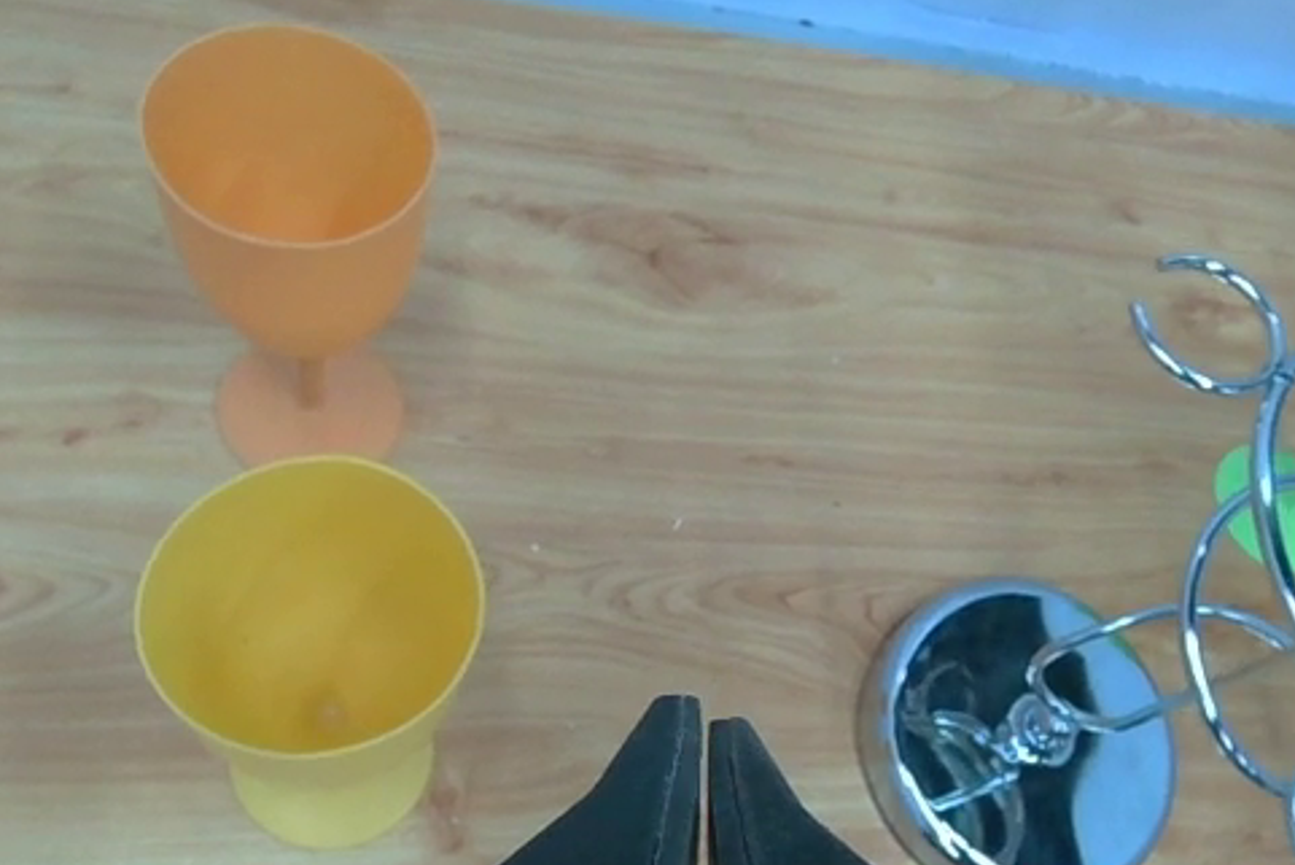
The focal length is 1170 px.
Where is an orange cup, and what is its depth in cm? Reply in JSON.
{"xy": [284, 122], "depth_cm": 38.0}
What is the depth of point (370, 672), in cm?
39.3
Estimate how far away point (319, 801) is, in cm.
43.0
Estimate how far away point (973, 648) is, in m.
0.510
